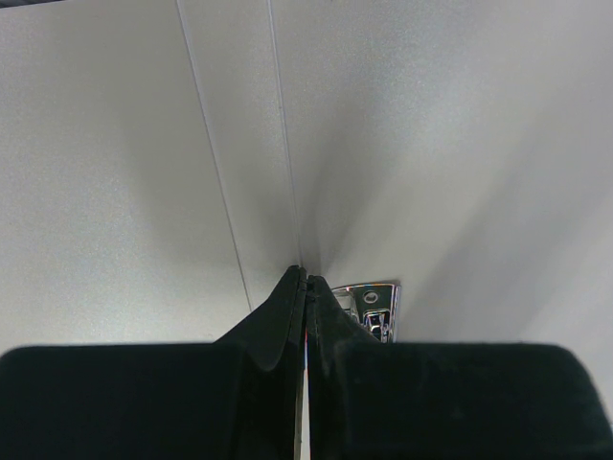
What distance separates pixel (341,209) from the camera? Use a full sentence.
The range from the camera to pixel (341,209) is 13.7 centimetres.
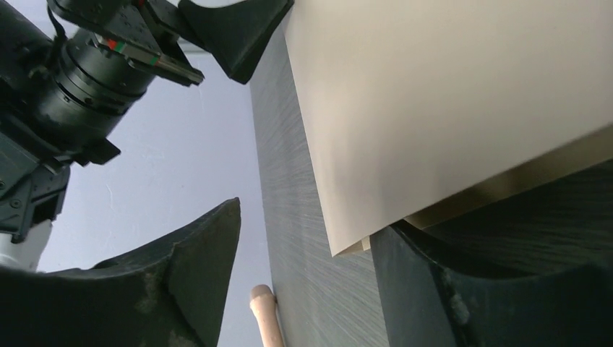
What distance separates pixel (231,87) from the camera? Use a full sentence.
The range from the camera to pixel (231,87) is 67.9 centimetres.
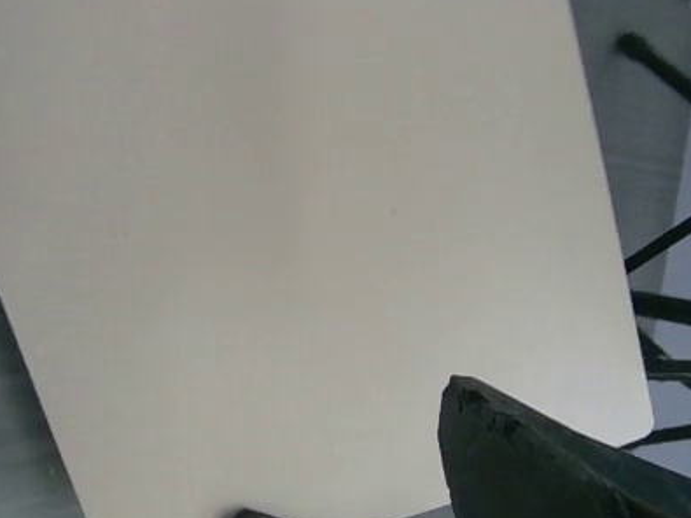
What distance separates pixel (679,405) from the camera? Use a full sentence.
The range from the camera to pixel (679,405) is 80.0 centimetres.
